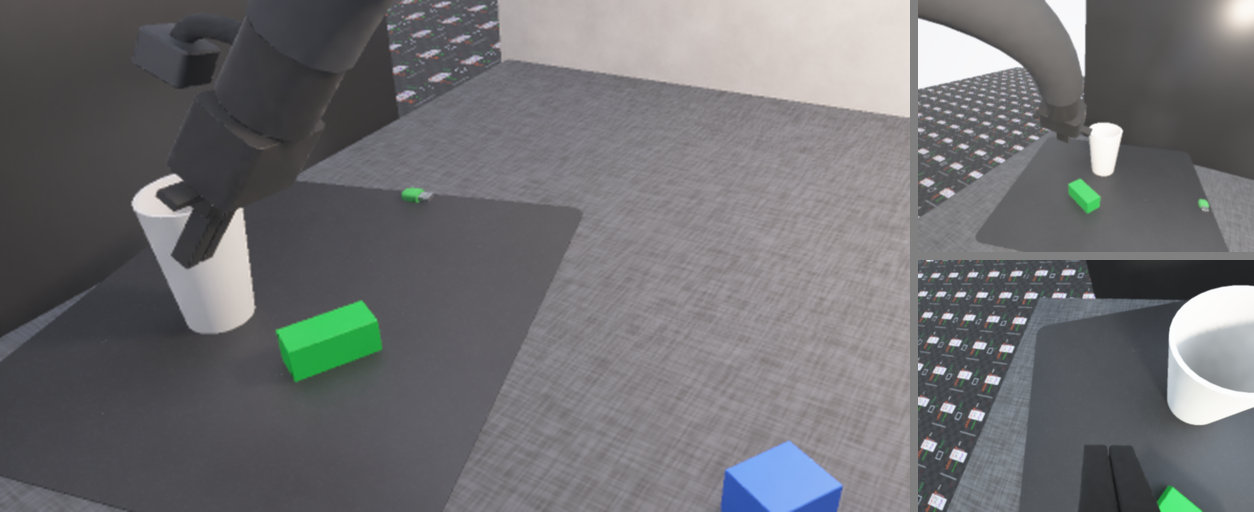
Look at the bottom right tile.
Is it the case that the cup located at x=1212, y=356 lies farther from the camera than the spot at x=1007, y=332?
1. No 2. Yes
1. No
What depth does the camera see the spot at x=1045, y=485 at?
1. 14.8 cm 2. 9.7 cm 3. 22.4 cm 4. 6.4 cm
3. 22.4 cm
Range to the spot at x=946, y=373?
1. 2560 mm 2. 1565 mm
2. 1565 mm
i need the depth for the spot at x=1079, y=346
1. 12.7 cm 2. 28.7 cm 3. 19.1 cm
2. 28.7 cm
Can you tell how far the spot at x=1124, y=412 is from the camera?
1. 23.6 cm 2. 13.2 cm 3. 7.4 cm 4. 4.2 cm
1. 23.6 cm
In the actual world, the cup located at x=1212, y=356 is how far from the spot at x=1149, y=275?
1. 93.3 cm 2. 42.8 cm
2. 42.8 cm
